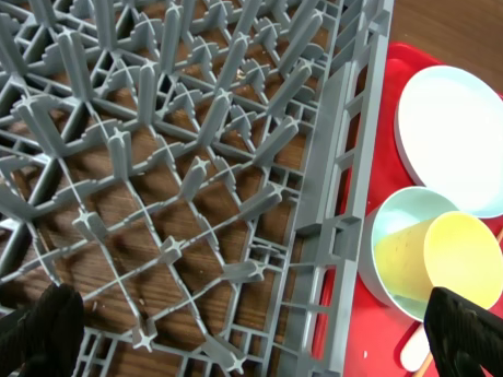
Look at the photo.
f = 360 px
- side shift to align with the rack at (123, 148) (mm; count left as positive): +79
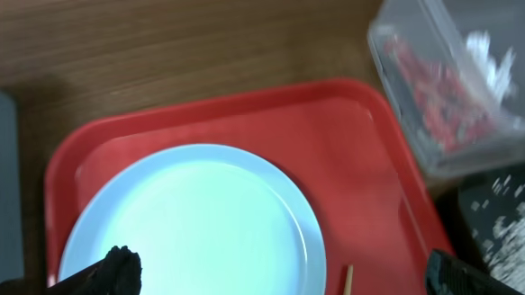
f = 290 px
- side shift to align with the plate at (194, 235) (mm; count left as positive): +69
